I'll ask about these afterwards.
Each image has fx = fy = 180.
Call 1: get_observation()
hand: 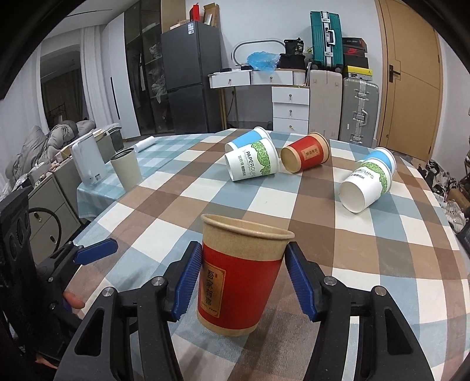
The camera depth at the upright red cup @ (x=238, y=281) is 0.10 m.
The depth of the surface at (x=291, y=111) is 1.53 m.
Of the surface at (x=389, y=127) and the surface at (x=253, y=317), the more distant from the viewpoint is the surface at (x=389, y=127).
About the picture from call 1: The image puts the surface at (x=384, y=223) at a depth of 0.22 m.
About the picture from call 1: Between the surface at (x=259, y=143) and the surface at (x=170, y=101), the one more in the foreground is the surface at (x=259, y=143).
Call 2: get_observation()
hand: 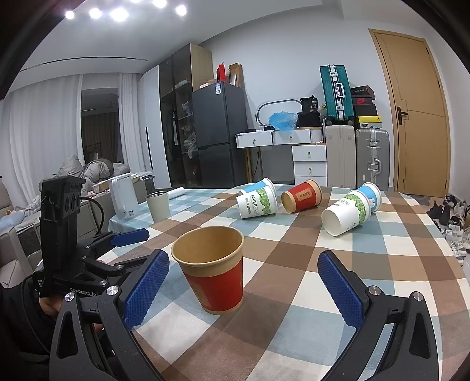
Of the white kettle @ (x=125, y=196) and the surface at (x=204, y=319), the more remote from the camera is the white kettle @ (x=125, y=196).
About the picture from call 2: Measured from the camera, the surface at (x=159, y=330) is 0.14 m away.
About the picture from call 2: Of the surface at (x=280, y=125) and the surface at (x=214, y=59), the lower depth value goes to the surface at (x=280, y=125).
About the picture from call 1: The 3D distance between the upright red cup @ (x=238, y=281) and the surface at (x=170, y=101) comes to 2.29 m.
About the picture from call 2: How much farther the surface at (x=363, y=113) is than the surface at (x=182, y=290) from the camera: 1.18 m.
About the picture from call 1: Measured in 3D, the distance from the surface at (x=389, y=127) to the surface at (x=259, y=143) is 2.38 m.
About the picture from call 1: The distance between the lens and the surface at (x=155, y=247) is 0.22 m.
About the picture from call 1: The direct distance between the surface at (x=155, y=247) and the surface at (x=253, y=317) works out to 0.17 m.
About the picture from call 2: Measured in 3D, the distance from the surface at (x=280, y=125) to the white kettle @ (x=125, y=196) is 1.60 m.
